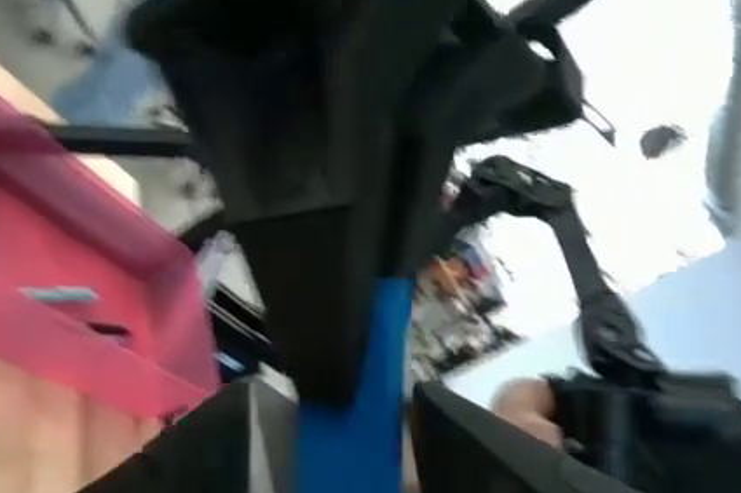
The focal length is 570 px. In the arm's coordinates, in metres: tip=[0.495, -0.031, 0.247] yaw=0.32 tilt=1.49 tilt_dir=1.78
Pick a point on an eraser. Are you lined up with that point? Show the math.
Eraser: at (351, 411)
Spot straight below the gripper: (342, 410)
Gap right in the picture ≈ 0.003 m
Gap up in the picture ≈ 0.002 m
Picture right, in the arm's axes = (cos(yaw), sin(yaw)) = (cos(0.32), sin(0.32)) = (0.949, 0.315)
Picture up, in the arm's axes = (-sin(yaw), cos(yaw)) = (-0.315, 0.949)
Move = gap right * picture right + gap up * picture up = 0.003 * (0.949, 0.315) + 0.002 * (-0.315, 0.949) = (0.002, 0.003) m
New position = tip + move = (0.495, -0.031) + (0.002, 0.003) = (0.497, -0.028) m
Length of the move = sqrt(0.002^2 + 0.003^2) = 0.004 m
Lined up (within 0.02 m)? 0.004 < 0.02, so yes
